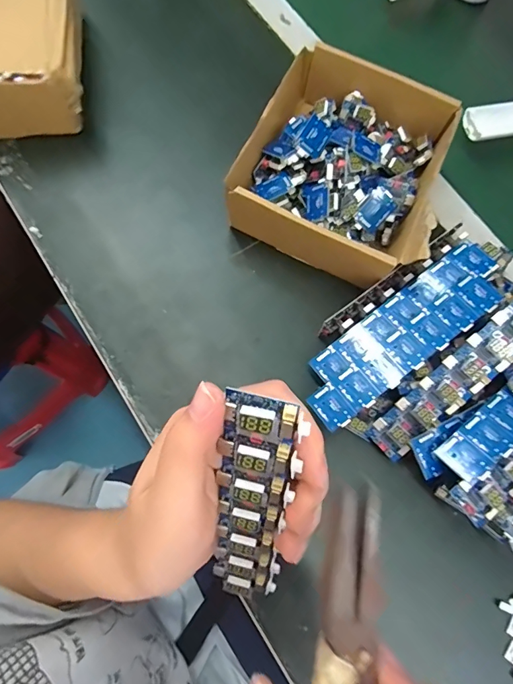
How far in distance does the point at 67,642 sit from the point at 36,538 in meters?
0.066

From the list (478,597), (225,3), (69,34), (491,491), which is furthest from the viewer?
(225,3)

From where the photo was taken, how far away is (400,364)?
0.944 ft

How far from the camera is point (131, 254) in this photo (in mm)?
336

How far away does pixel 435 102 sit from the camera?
0.341 metres

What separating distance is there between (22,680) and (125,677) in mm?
104

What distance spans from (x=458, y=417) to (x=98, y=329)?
10.44 inches

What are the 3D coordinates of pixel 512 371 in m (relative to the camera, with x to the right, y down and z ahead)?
(0.171, 0.020, 0.279)

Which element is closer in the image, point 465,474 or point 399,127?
point 465,474

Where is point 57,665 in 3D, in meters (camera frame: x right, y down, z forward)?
(-0.111, 0.180, 0.232)

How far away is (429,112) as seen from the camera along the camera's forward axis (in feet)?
1.138

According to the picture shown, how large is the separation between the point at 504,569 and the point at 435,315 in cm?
18.1

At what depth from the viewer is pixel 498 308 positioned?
0.281 meters

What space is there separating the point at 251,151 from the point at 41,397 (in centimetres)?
77.1

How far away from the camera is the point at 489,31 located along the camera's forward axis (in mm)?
489

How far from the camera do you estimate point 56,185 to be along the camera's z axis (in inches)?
14.12

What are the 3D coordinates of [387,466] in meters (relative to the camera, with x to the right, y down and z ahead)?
(0.095, 0.091, 0.303)

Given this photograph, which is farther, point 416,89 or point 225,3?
point 225,3

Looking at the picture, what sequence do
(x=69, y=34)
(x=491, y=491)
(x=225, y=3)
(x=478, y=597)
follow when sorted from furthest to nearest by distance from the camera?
(x=225, y=3) → (x=69, y=34) → (x=478, y=597) → (x=491, y=491)

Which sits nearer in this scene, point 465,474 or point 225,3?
point 465,474

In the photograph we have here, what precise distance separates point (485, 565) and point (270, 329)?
22.7 centimetres

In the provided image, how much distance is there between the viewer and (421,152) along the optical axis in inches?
14.18

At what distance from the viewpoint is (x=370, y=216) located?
0.318 meters
